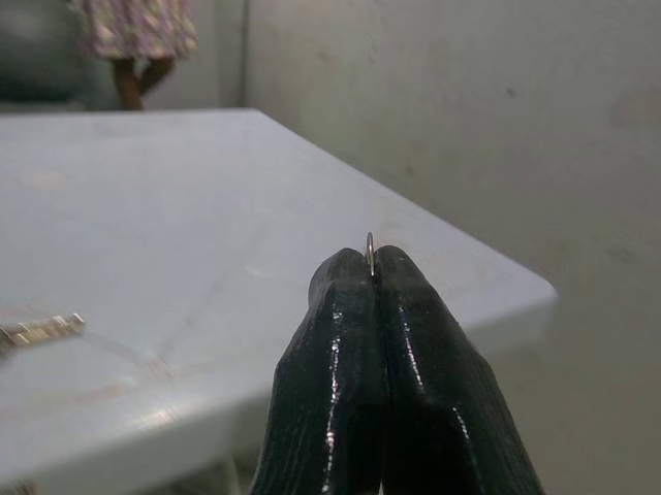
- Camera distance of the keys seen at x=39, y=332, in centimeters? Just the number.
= 23.5
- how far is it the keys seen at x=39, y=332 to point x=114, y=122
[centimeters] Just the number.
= 73.3
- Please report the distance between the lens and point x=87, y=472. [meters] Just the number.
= 0.171
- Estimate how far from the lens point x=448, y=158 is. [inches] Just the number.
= 30.9
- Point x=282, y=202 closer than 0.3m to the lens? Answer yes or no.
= no
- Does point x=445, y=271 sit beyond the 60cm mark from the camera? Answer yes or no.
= no
